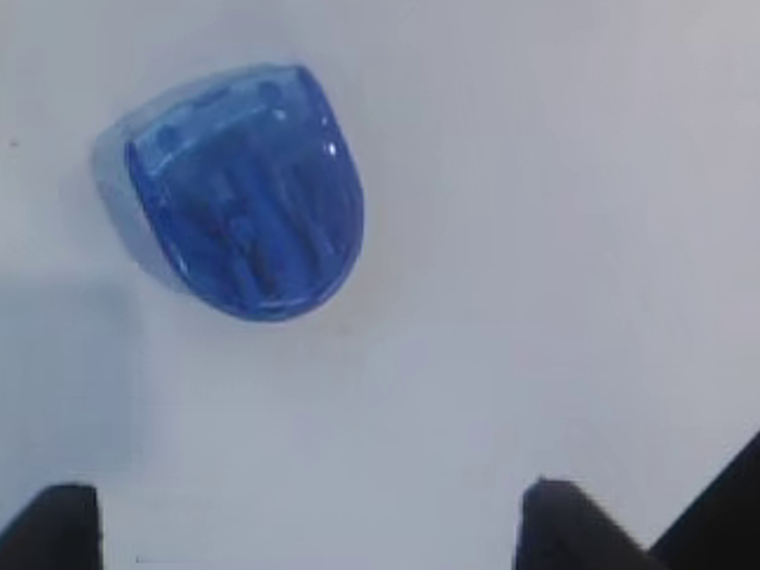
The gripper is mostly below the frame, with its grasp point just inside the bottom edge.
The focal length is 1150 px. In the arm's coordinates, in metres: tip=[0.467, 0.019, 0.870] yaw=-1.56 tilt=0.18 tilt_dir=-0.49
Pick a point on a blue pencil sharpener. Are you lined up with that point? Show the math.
Blue pencil sharpener: at (245, 195)
Going straight down, the gripper lands at: (259, 324)
Error right in the picture ~ -0.004 m
Error up in the picture ~ 0.026 m
Picture right, in the arm's axes = (cos(yaw), sin(yaw)) = (cos(-1.56), sin(-1.56)) = (0.011, -1.000)
Picture up, in the arm's axes = (-sin(yaw), cos(yaw)) = (1.000, 0.011)
Move = error right * picture right + error up * picture up = -0.004 * (0.011, -1.000) + 0.026 * (1.000, 0.011) = (0.026, 0.004) m
Target = tip + move = (0.467, 0.019) + (0.026, 0.004) = (0.493, 0.023) m
Length of the move = sqrt(0.026**2 + 0.004**2) = 0.026 m
Lined up (within 0.02 m)? 0.026 >= 0.02, so no
